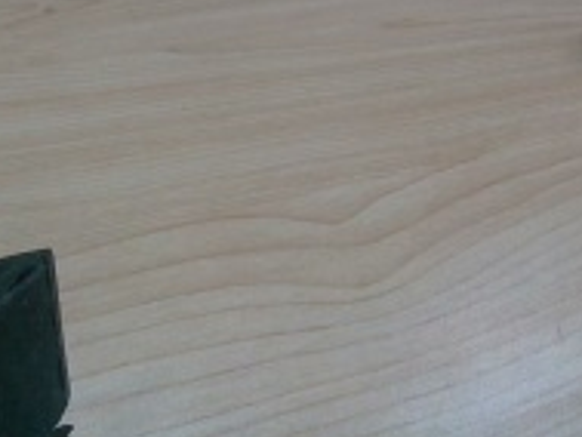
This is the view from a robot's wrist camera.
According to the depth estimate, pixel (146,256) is 7.1 inches from the camera.
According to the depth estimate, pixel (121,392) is 5.9 inches from the camera.
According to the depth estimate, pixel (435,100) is 9.7 inches from the camera.
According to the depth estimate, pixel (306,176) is 8.2 inches from the camera.
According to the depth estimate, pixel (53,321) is 3.5 inches from the camera.
